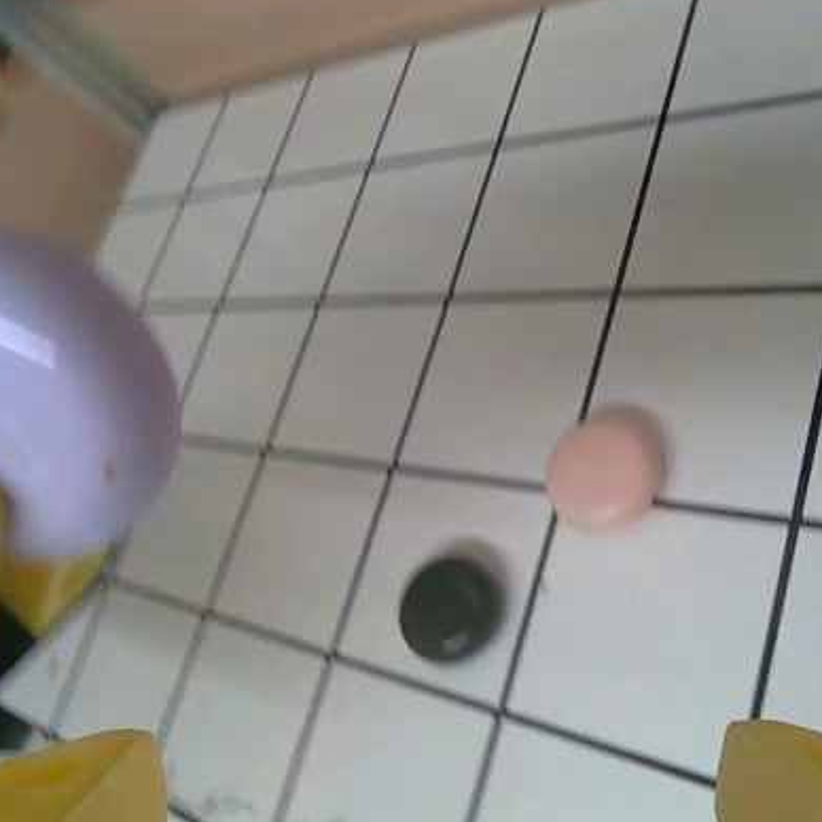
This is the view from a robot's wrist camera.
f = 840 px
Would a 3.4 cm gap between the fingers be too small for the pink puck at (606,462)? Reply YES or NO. YES
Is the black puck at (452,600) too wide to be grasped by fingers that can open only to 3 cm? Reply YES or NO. YES
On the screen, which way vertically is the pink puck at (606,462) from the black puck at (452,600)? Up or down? up
